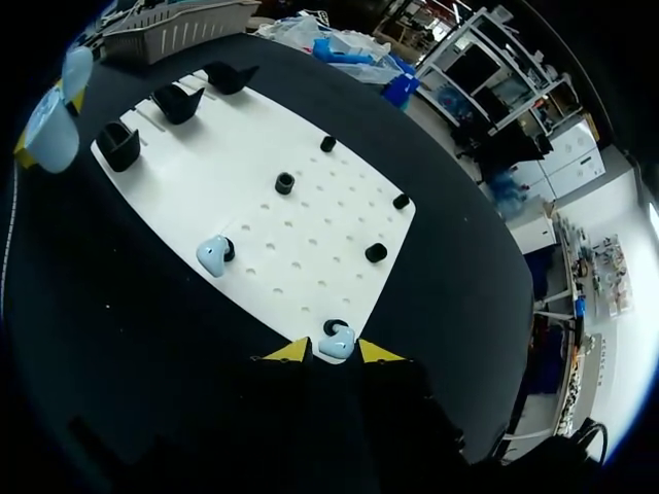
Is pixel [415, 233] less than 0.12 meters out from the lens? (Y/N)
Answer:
N
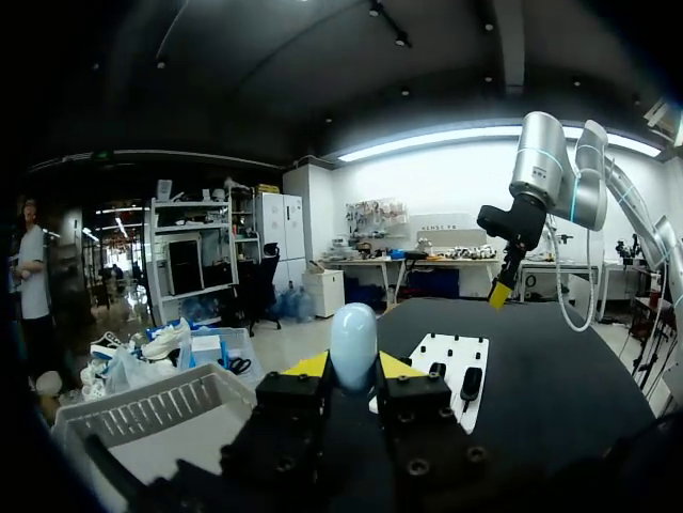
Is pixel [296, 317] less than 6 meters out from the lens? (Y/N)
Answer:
Y
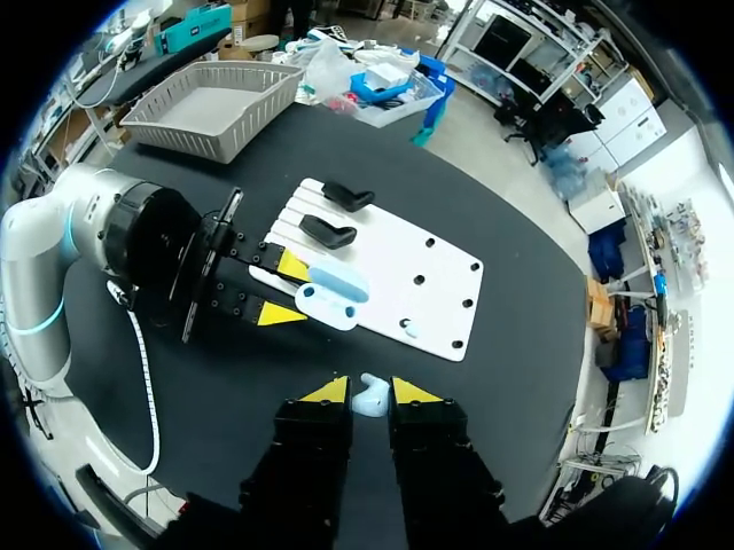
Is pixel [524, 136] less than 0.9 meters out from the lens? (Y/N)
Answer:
N
